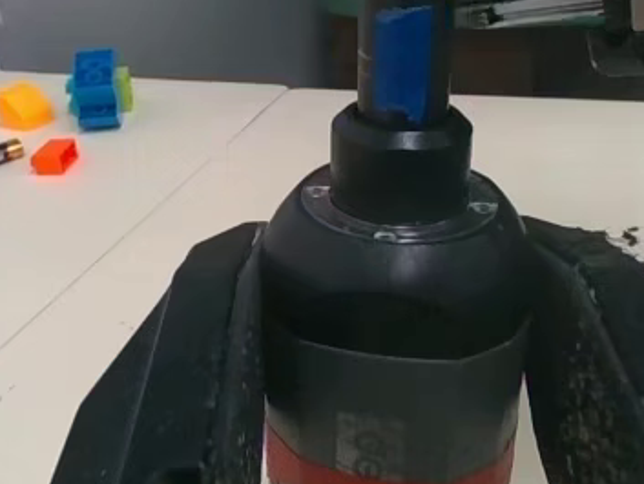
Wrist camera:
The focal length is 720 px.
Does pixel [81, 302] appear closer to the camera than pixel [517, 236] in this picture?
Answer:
no
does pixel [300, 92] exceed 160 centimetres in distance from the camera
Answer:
no
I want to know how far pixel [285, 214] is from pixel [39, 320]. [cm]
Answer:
~29.1 centimetres
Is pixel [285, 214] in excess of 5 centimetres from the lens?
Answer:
yes
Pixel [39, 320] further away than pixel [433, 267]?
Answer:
yes
